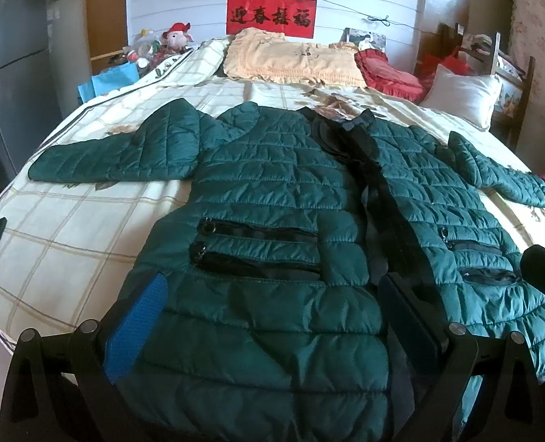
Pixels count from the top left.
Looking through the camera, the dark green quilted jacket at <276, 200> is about 0.271 metres away.
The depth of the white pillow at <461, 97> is 0.769 metres.
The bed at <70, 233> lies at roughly 0.257 metres from the camera.
